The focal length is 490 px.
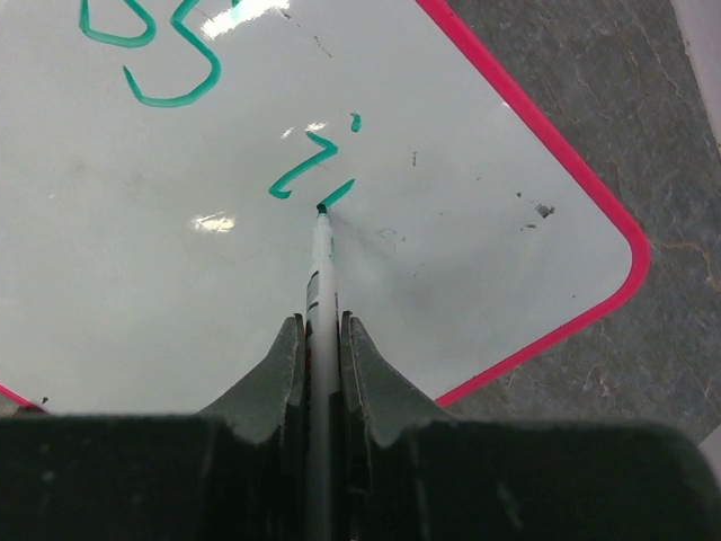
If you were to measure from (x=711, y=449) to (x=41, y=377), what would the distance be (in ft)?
2.078

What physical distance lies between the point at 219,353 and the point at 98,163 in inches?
3.90

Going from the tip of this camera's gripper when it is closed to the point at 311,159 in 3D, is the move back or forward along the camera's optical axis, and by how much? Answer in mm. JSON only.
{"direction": "forward", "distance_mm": 22}

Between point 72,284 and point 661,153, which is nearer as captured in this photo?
point 72,284

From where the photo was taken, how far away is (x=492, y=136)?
0.532ft

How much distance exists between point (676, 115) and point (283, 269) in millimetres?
455

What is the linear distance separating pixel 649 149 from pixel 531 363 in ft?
0.756

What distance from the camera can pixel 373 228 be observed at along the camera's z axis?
184 millimetres

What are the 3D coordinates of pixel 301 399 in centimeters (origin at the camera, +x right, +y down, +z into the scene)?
(-1.0, 2.2, 8.4)

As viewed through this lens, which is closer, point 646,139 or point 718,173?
point 646,139

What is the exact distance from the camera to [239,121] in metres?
0.166

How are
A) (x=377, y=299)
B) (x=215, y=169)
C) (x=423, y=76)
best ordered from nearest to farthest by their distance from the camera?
(x=423, y=76) < (x=215, y=169) < (x=377, y=299)

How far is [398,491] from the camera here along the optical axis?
0.032 m

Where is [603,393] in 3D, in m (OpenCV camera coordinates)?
(0.228, 0.116, 0.469)

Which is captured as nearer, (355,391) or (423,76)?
(355,391)

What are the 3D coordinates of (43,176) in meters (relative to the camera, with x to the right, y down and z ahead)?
(-0.126, -0.037, 0.185)

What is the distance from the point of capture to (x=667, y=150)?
0.475 metres

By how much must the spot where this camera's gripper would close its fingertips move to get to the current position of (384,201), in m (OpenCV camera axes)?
(0.019, -0.042, 0.028)

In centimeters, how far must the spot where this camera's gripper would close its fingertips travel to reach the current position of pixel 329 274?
1.6

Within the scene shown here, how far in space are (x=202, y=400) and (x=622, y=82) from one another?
44.3cm

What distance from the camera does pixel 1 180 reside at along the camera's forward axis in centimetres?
18.8

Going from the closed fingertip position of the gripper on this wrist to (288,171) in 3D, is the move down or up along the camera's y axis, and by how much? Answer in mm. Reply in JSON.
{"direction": "up", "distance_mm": 53}

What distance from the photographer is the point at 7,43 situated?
0.520 feet

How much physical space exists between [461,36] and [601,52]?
0.362 meters

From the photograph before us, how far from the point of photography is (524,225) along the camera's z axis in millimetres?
178

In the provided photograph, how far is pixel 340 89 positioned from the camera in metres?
0.157

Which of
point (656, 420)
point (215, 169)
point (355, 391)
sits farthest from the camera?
point (656, 420)
